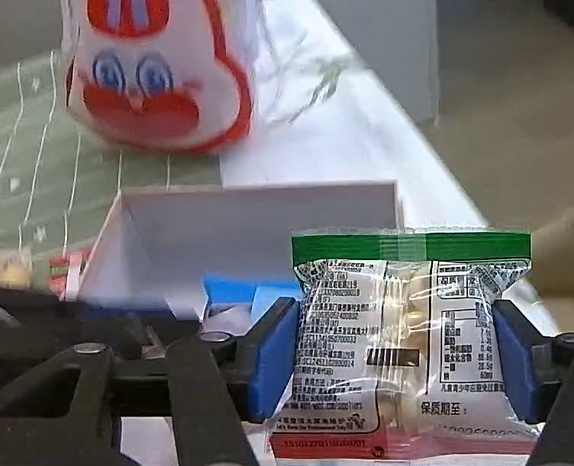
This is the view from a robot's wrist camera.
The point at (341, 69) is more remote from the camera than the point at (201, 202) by 0.18 m.
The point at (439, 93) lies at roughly 1.84 m from the camera.
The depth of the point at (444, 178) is 0.42 m.
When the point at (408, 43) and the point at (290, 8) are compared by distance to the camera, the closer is the point at (290, 8).
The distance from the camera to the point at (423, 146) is 0.45 m.
